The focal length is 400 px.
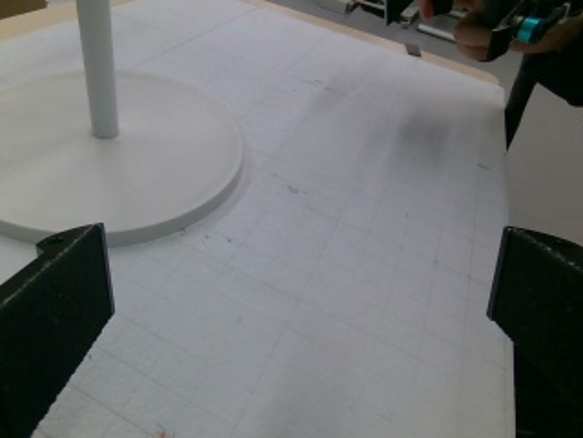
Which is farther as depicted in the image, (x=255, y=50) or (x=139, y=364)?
(x=255, y=50)

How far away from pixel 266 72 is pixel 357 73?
11.9cm

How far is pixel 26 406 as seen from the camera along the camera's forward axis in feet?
0.20

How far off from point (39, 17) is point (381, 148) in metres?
0.41

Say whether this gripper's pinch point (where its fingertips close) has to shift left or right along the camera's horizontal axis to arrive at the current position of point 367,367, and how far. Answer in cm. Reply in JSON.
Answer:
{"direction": "right", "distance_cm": 3.8}

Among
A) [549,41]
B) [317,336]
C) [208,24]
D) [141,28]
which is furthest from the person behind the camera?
[208,24]

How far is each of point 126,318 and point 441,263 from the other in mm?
205

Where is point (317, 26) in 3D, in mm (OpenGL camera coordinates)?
(39, 290, -599)

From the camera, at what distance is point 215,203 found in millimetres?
267

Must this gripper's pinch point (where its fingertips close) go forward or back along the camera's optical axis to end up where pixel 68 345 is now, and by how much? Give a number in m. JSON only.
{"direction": "back", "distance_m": 0.041}

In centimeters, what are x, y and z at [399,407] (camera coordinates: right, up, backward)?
(5.3, -9.2, -19.7)

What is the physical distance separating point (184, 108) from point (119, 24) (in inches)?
8.73

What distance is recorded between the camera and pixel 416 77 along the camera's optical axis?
0.52 m

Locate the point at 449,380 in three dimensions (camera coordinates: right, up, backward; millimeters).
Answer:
(83, -85, -214)

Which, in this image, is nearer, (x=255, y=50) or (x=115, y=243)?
(x=115, y=243)

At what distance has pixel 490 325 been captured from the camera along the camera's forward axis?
0.25 metres

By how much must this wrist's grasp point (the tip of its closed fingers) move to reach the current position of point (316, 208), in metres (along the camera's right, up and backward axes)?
(0.017, 0.015, -0.178)

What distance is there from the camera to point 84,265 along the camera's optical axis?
0.267 feet

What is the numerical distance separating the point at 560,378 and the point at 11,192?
27.0 centimetres

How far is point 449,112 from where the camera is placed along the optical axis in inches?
18.30

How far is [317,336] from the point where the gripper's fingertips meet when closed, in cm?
11.7

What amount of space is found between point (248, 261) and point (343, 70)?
0.34 m

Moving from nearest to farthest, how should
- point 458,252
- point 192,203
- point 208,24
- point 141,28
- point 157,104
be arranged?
point 192,203
point 458,252
point 157,104
point 141,28
point 208,24

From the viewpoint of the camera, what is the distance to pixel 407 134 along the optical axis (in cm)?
40.5

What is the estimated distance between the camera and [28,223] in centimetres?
21.3

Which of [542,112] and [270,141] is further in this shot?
[542,112]

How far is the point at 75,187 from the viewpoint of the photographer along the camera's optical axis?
24.1 cm
